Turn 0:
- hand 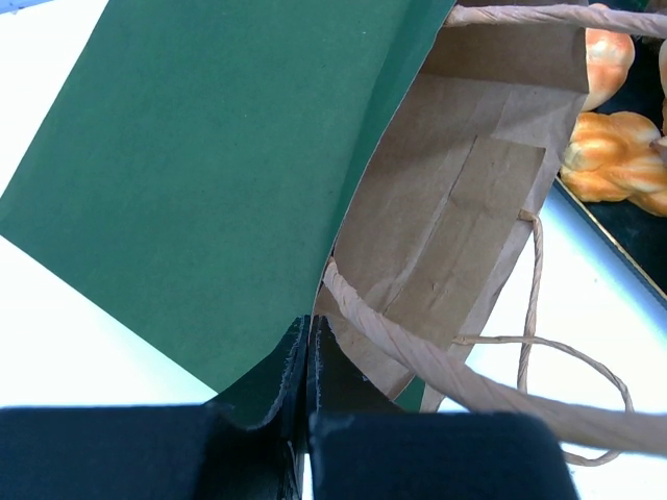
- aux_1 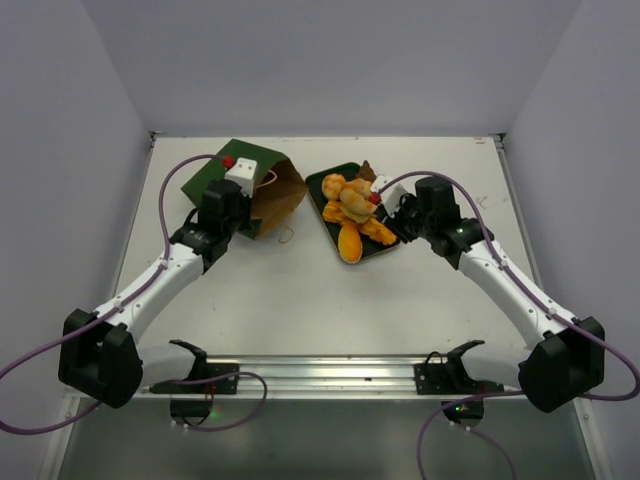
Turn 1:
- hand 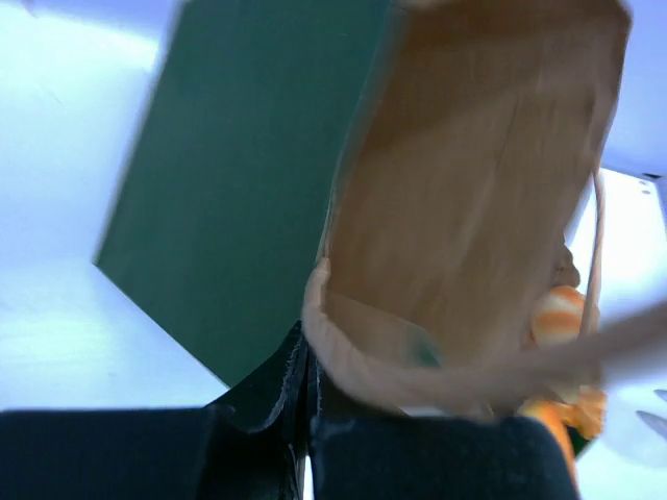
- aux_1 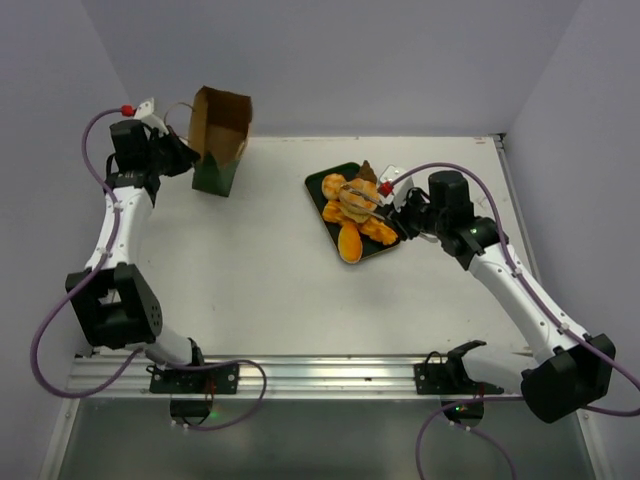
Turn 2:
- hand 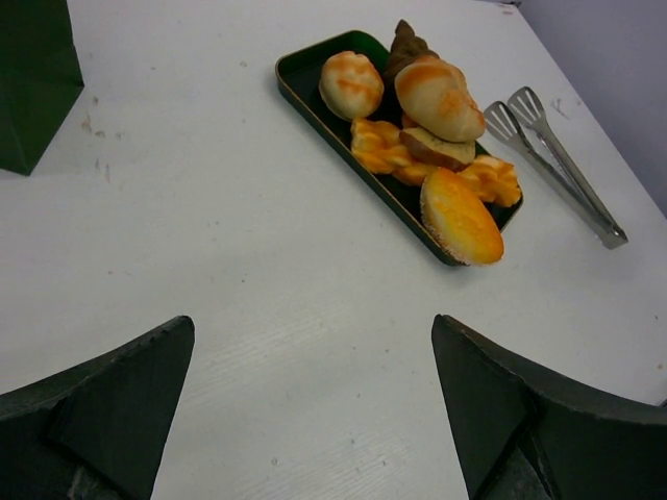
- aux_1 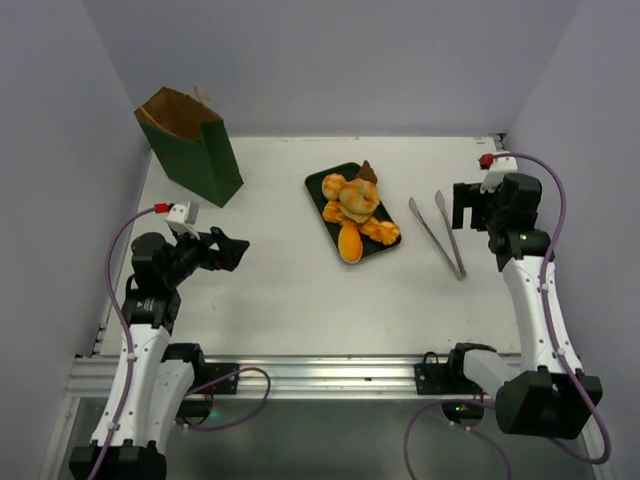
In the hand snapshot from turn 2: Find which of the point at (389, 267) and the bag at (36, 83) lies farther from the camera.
The point at (389, 267).
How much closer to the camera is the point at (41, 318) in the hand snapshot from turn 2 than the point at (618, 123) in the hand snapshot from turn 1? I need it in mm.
338 mm.
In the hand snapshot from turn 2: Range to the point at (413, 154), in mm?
About 448 mm.
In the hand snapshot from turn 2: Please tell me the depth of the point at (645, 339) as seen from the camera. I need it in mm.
About 526 mm.
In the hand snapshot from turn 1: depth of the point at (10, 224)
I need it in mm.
About 305 mm.
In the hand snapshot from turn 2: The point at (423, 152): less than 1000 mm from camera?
Yes.
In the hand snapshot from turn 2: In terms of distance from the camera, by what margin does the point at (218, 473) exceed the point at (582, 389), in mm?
About 200 mm.
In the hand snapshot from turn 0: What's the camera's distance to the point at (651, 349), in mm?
About 285 mm.
